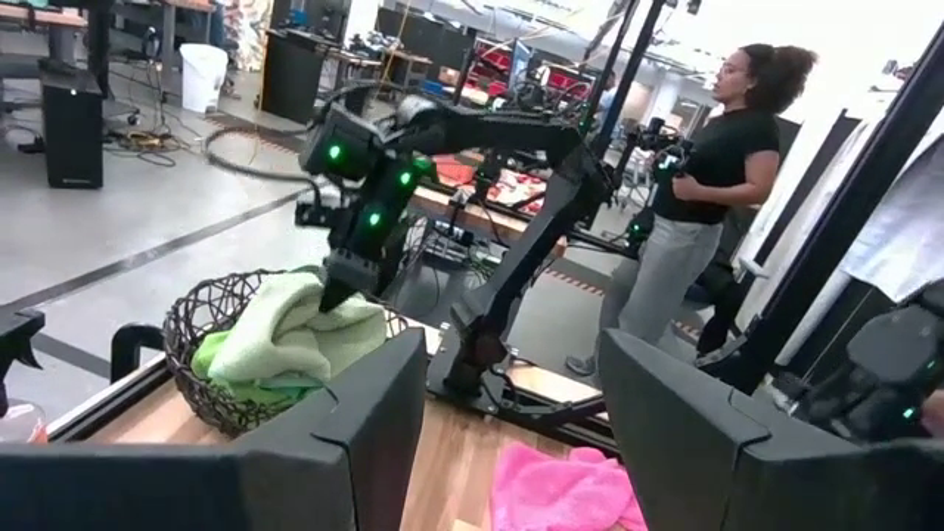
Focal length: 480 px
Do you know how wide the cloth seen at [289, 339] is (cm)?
Approximately 18.8 centimetres.
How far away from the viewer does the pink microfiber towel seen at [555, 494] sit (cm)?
Approximately 63.7 centimetres.
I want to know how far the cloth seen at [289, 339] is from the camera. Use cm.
Approximately 55.6 centimetres.
